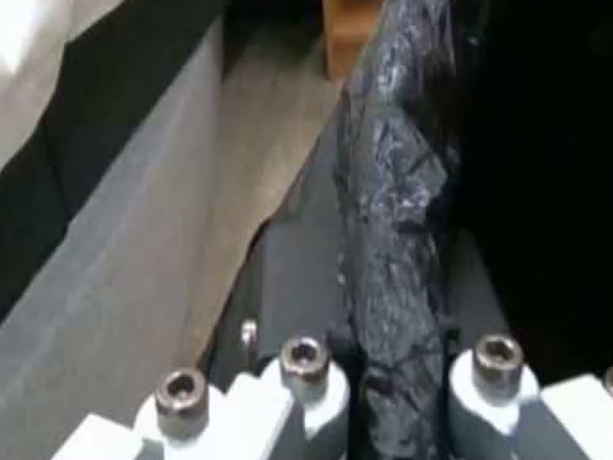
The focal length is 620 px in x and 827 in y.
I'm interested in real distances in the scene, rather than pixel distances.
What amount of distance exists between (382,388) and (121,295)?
1.587 ft

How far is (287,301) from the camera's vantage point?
10.1 centimetres

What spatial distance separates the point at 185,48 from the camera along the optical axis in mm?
740

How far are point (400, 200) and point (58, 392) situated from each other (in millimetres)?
418

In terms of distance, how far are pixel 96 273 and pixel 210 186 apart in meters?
0.39

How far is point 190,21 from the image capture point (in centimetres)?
74.3

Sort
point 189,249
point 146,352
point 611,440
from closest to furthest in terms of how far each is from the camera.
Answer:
point 611,440, point 146,352, point 189,249

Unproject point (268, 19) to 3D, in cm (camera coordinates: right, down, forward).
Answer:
(-8.7, -36.6, 140.9)

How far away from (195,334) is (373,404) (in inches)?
24.89

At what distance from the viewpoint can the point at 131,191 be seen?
0.58 m

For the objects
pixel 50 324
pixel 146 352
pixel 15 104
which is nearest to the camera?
pixel 15 104

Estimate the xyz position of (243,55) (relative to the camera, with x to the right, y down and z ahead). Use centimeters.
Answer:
(-13.3, -27.6, 128.7)

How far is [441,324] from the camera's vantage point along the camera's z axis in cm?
9.4

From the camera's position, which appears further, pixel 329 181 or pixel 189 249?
pixel 189 249

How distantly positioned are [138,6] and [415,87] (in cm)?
54.4

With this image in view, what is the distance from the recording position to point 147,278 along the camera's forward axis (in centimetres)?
59.6

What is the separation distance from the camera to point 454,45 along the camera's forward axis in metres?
0.11

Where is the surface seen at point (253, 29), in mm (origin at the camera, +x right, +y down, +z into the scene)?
(-120, -343, 1386)

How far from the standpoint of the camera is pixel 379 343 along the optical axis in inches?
3.65

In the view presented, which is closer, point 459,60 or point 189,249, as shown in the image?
point 459,60

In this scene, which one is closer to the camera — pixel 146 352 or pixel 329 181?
pixel 329 181

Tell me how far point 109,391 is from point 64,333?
0.08 meters

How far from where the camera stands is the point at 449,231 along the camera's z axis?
0.11 meters
